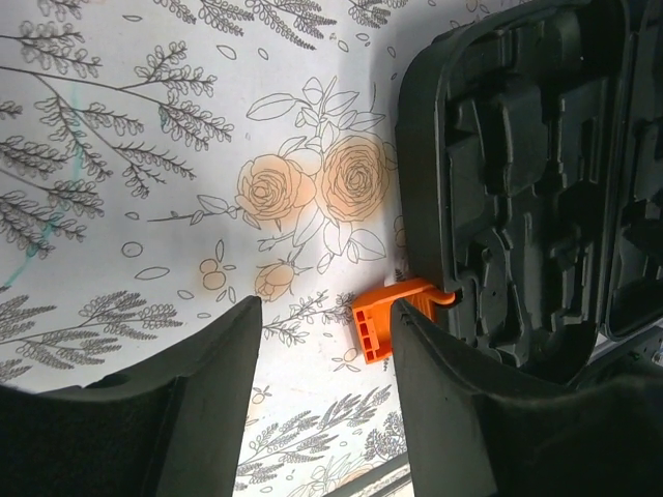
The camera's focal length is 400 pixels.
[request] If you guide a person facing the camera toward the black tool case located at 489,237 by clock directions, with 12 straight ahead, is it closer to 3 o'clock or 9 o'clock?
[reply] 9 o'clock
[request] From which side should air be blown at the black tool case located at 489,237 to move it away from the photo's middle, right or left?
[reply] left
